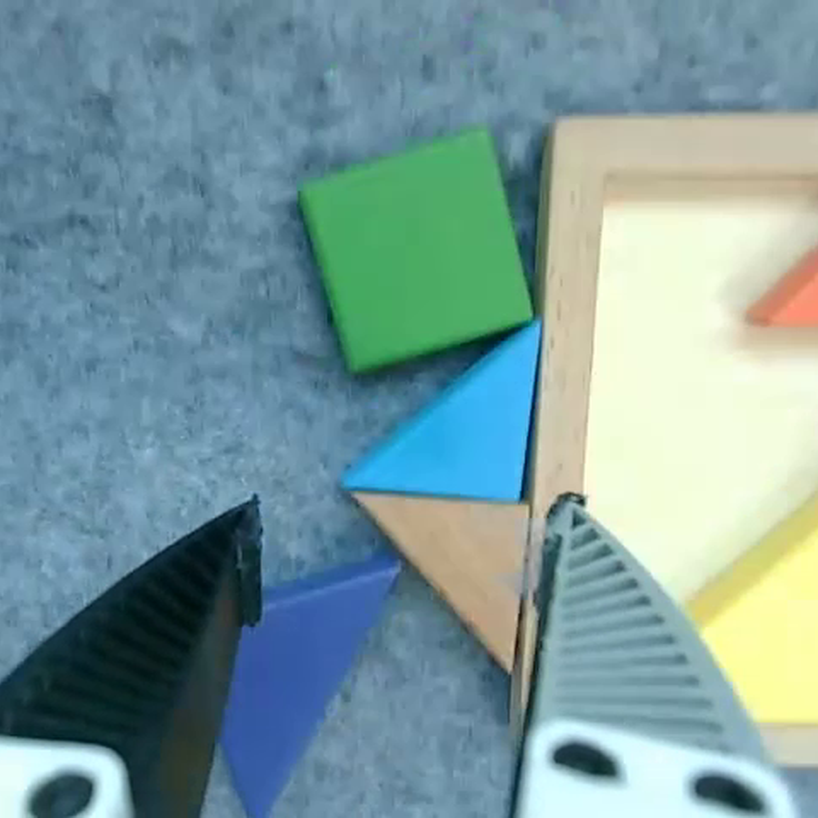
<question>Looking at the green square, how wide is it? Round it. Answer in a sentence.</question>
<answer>The green square is roughly 3 cm across.</answer>
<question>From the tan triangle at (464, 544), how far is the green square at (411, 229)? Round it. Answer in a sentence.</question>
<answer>Measured point to point, the tan triangle at (464, 544) and the green square at (411, 229) are 6 cm apart.</answer>
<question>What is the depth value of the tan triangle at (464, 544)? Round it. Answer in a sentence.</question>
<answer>The tan triangle at (464, 544) lies at roughly 15 cm from the camera.</answer>
